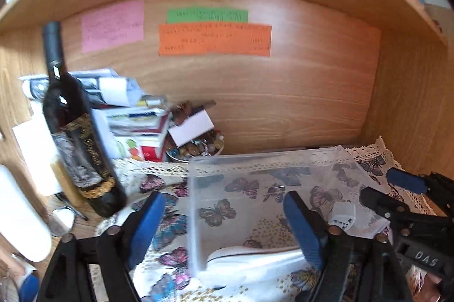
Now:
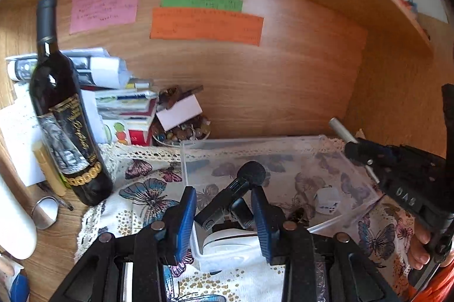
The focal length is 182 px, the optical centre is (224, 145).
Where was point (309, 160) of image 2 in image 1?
[326, 172]
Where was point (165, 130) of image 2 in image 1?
[178, 145]
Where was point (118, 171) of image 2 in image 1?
[132, 186]
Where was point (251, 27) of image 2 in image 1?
[260, 37]
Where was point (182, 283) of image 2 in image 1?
[185, 296]
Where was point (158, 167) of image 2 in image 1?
[170, 182]
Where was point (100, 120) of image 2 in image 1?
[113, 137]
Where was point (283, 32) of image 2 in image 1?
[293, 40]
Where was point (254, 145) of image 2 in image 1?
[269, 159]
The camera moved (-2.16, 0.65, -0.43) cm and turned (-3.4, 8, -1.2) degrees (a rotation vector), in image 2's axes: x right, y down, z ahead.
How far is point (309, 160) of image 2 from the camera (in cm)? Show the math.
In image 1: (326, 172)
Lens distortion: too large to triangulate
Depth by eye ≈ 35.6 cm
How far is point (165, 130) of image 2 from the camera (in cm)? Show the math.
In image 1: (178, 145)
Lens distortion: small
Corrected for the turn = (178, 145) rotated by (3.4, -8, 1.2) degrees = (150, 133)
Shift in x = 150 - 165 = -15 px
Pixels from centre = 150 - 224 = -74 px
Depth = (focal length * move right - pixels from centre * move ahead) / shift = (182 * (-2.16) - (-74) * (-0.43)) / (-15) = (-393.12 - 31.82) / (-15) = -424.94 / (-15) = 28.3 cm
